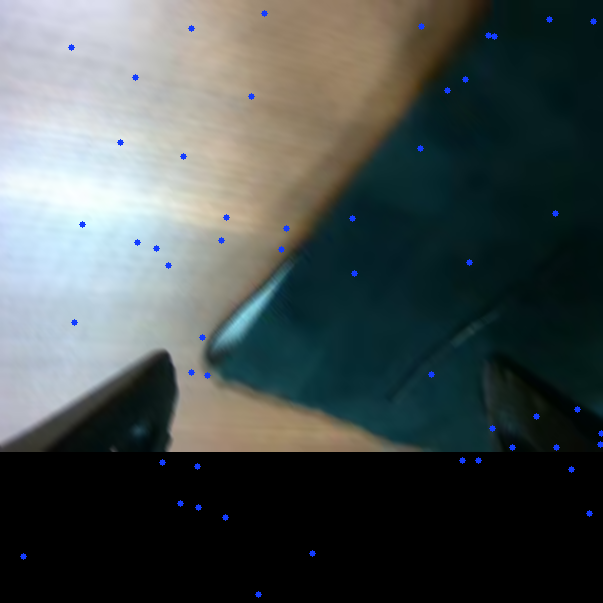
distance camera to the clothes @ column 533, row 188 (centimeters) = 15.0
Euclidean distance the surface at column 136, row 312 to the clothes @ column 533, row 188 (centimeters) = 17.2
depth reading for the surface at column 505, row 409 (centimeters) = 8.0
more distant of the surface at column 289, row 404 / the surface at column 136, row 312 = surface at column 289, row 404
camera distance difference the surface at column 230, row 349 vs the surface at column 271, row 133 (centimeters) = 5.6
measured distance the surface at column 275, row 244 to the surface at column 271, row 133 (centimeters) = 4.7
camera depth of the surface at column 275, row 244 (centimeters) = 16.6
